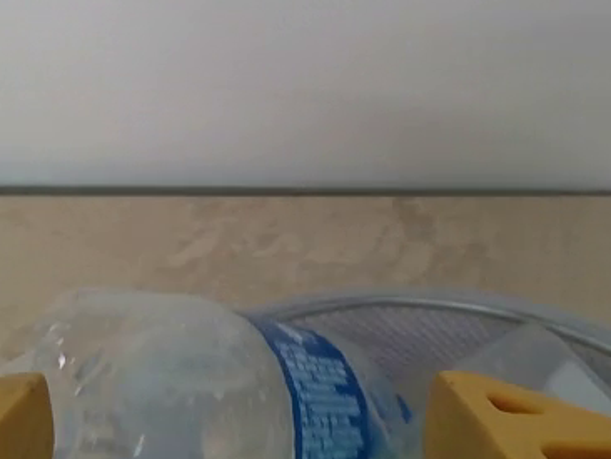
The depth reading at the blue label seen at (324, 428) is 16 cm.
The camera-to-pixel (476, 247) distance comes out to 54 cm.
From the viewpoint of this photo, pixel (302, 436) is 15 cm away.
